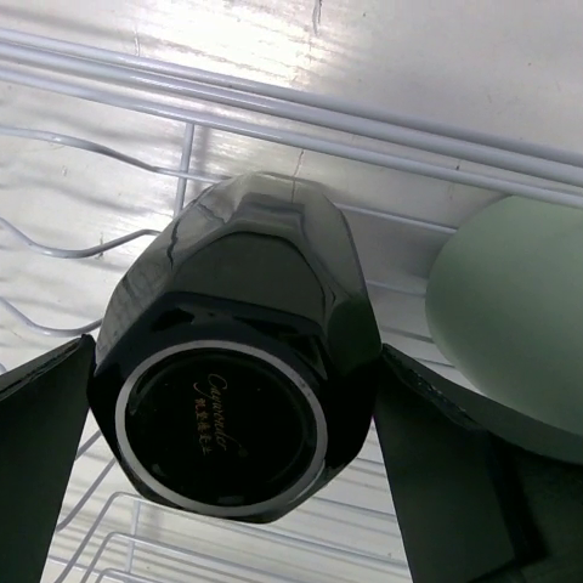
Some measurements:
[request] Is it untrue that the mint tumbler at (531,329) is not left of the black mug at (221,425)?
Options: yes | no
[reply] no
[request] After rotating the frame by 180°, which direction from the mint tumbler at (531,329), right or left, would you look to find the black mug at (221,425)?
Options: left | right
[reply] right
